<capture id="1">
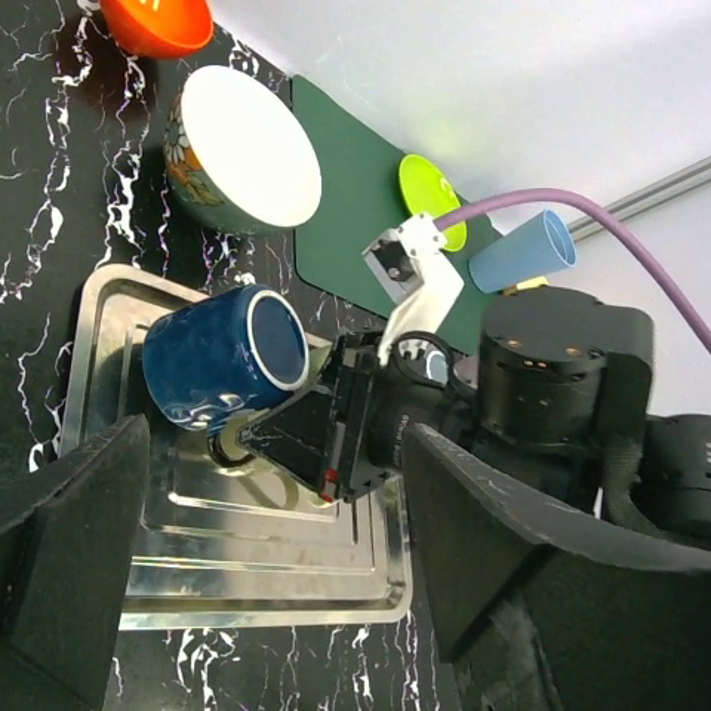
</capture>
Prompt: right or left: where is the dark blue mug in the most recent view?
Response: left

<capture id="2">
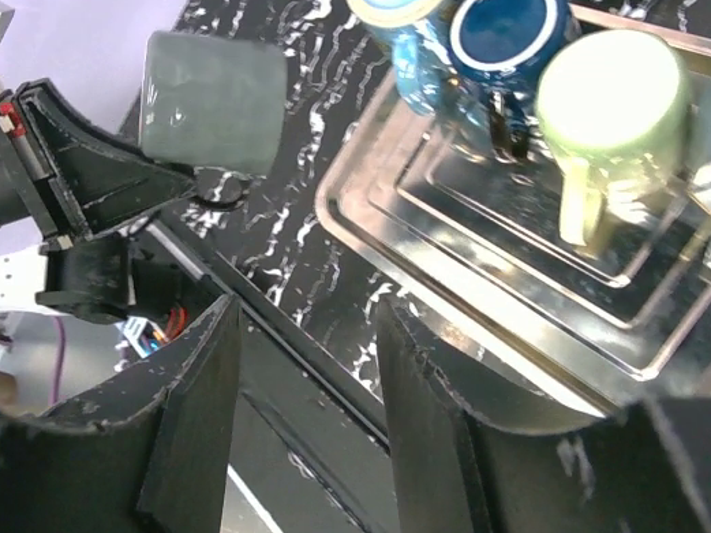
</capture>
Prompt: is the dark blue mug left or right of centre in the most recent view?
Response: right

